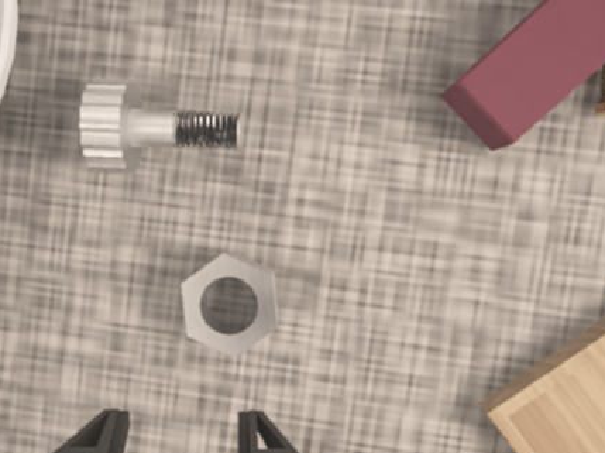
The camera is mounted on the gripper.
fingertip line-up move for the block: Right: 13 centimetres / up: 5 centimetres.
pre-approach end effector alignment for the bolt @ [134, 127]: Left: 3 centimetres / up: 3 centimetres.
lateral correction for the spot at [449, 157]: Right.
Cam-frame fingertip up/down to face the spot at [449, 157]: Up.
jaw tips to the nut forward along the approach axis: 11 centimetres.
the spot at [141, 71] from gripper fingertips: 18 centimetres.
